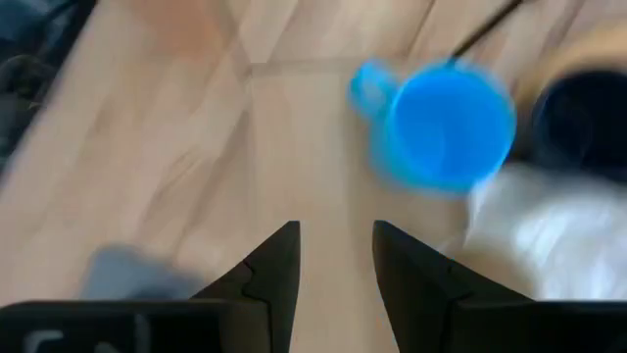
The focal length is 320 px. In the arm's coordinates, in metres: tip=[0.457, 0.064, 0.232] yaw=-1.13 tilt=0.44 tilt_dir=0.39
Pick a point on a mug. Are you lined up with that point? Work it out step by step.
Mug: pixel (441, 117)
Going straight down, the gripper lands at: (317, 216)
Error right in the image ≈ 0.104 m
Error up in the image ≈ 0.085 m
Image right, in the arm's axes = (cos(yaw), sin(yaw)) = (cos(-1.13), sin(-1.13)) = (0.427, -0.904)
Image up, in the arm's axes = (-sin(yaw), cos(yaw)) = (0.904, 0.427)
Move = error right · image right + error up · image up = 0.104 · (0.427, -0.904) + 0.085 · (0.904, 0.427) = (0.121, -0.058) m
Target = tip + move = (0.457, 0.064) + (0.121, -0.058) = (0.578, 0.006) m
Length of the move = √(0.121² + (-0.058)²) = 0.134 m
Lined up (within 0.02 m)? 0.134 ≥ 0.02, so no
